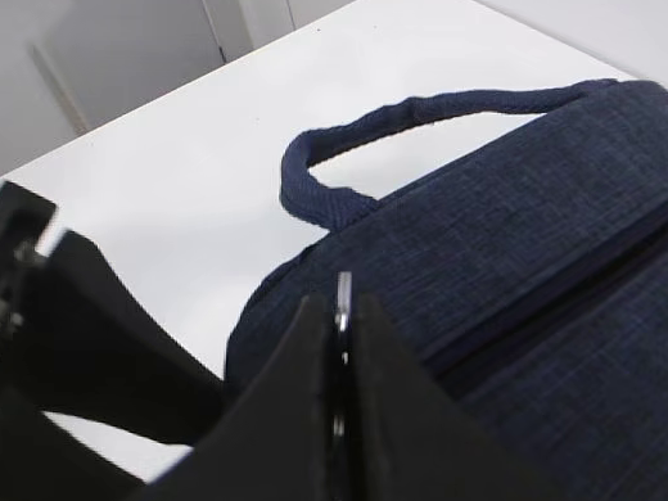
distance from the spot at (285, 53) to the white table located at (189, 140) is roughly 152 mm
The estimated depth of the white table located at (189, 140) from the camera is 589 mm.
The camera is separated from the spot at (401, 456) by 71 mm.
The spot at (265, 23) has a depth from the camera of 1172 mm.
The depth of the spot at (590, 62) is 555 mm.
